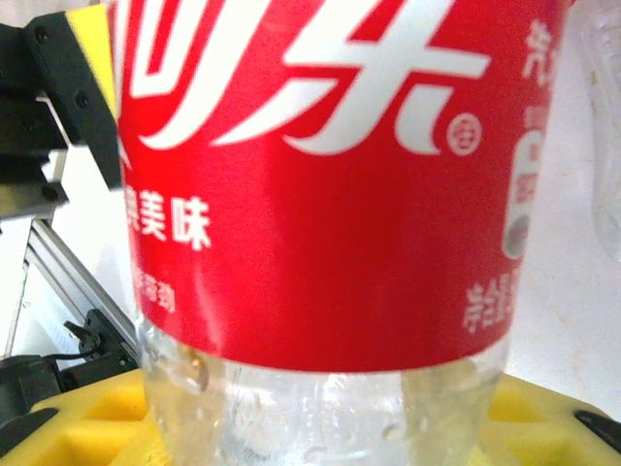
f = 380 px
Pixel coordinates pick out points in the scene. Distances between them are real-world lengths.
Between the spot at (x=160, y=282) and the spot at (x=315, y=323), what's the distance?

about 1.1 in

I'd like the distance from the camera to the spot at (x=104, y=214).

about 18.4 in

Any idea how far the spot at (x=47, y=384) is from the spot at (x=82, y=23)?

about 13.8 in

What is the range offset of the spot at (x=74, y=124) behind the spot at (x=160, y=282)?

about 2.8 in

